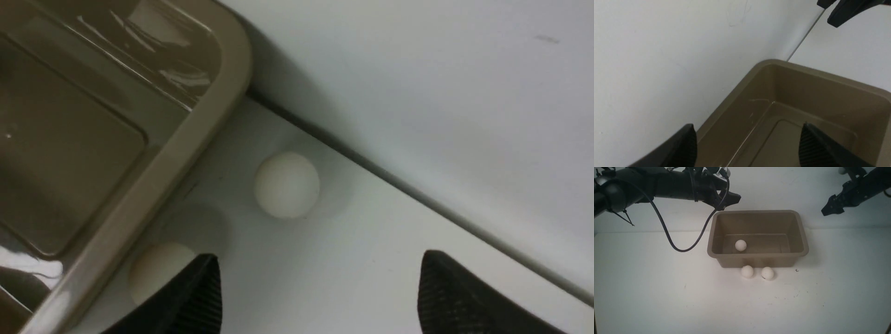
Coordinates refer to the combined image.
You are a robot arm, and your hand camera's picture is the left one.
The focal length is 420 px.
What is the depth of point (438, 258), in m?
0.11
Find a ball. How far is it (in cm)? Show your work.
Location: (286, 184)
Opposite edges: (287, 151), (287, 219)
Size in pixels = 219 − 151 = 68 px
Real size ≈ 3.9 cm
Distance = focal length × real size / size in pixels = 420 × 3.9 / 68 = 24.1 cm
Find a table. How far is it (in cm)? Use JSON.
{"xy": [384, 229], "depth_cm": 26.8}
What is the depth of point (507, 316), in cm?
8.2
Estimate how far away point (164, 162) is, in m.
0.19
